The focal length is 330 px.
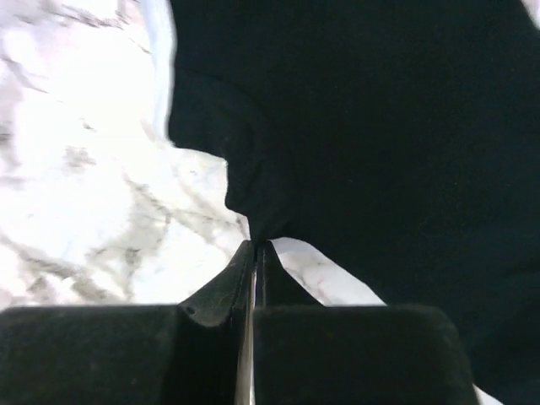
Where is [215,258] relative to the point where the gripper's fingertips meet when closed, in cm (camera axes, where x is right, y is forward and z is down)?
(-2.5, 3.4, 1.0)

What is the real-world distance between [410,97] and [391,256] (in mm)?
77

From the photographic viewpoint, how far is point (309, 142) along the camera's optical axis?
14.9 cm

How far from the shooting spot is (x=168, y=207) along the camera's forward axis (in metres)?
0.17

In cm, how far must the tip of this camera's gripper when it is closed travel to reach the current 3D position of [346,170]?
5.3

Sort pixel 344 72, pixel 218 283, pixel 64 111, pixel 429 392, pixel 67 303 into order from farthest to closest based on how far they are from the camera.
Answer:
pixel 67 303
pixel 64 111
pixel 344 72
pixel 218 283
pixel 429 392

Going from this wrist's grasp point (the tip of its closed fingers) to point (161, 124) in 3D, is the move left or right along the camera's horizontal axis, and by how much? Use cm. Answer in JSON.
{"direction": "left", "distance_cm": 4.6}

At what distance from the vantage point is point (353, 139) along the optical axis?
0.15 metres

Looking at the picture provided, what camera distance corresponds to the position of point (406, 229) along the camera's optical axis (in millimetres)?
160

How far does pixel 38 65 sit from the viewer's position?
0.15 meters

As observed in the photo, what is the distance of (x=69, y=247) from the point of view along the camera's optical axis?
191 millimetres

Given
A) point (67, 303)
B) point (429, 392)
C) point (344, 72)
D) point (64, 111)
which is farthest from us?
point (67, 303)

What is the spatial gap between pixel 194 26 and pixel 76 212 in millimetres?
117

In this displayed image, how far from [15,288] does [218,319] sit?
0.21 m

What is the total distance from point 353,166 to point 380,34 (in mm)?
54

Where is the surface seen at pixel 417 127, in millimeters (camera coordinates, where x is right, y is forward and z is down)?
(62, 141, -33)

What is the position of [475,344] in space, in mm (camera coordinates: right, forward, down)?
(109, 176, 75)

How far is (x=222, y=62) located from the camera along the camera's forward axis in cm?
14.1

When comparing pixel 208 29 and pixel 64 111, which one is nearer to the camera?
pixel 208 29

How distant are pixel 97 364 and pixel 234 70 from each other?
13.3 cm

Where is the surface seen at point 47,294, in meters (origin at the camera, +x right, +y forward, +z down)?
(-0.144, 0.209, 0.058)

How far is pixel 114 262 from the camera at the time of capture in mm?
192

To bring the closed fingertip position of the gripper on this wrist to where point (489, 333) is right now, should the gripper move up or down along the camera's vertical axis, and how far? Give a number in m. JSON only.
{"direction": "down", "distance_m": 0.049}

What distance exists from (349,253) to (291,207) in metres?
0.04

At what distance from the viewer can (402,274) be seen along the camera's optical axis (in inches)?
6.66

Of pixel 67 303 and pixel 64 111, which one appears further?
pixel 67 303

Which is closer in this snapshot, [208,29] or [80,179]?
[208,29]
